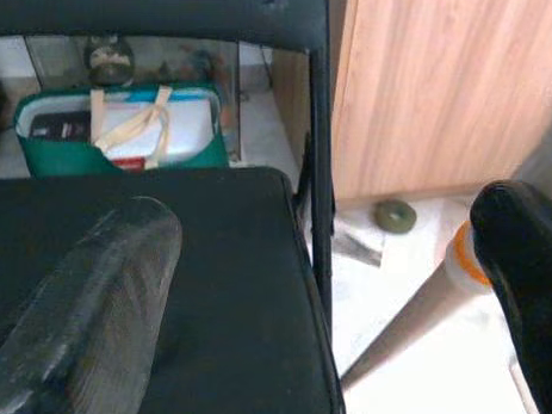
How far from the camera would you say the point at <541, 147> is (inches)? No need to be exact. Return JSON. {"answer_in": 3}
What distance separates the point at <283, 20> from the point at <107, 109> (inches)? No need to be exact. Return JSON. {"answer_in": 24}
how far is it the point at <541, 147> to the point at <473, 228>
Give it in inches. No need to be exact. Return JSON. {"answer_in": 1}
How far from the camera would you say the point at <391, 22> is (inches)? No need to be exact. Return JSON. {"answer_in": 29}
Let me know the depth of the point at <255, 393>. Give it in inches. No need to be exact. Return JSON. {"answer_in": 16}
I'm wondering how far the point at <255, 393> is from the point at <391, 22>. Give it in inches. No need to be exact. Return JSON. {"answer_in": 23}
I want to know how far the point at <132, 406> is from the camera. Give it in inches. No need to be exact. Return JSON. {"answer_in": 3}
